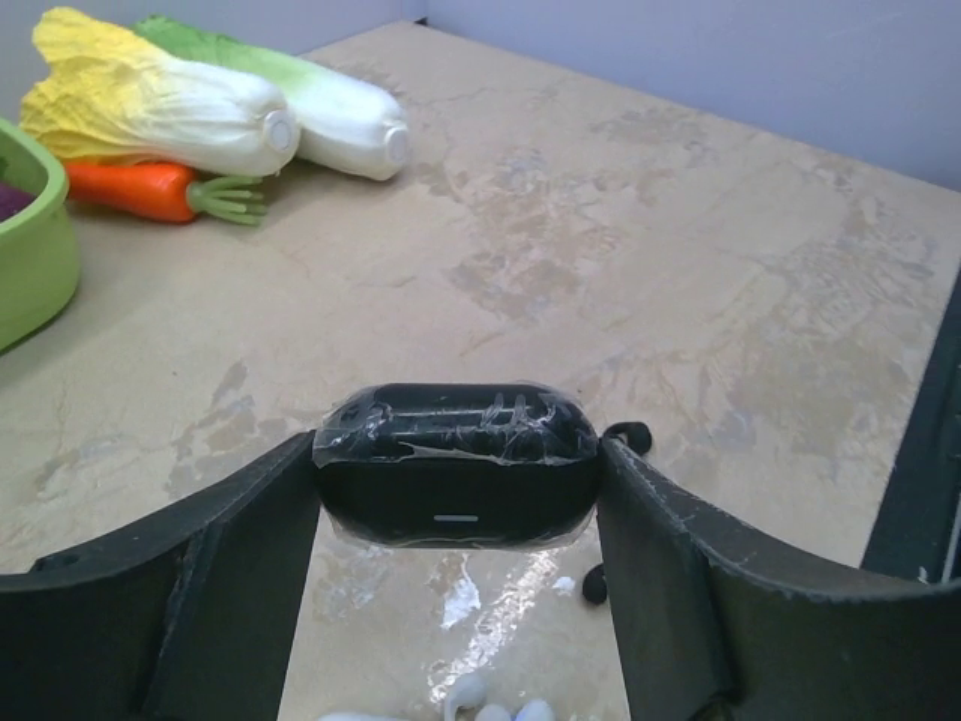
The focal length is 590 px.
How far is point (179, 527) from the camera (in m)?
0.09
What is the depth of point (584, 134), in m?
0.57
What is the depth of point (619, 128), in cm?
58.2
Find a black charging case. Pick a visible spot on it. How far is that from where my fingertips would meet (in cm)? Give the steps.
Where the fingertips would meet: pixel (457, 461), depth ≈ 14.8 cm
Black charging case: pixel (472, 466), depth ≈ 12.7 cm
Ahead = object depth - fingertip depth = 12.7 - 14.8 = -2.1 cm
Right of the fingertips ≈ 0.4 cm
Down from the fingertips ≈ -0.3 cm
Total distance = √(ahead² + right² + down²) = √((-2.1)² + 0.4² + (-0.3)²) = 2.2 cm
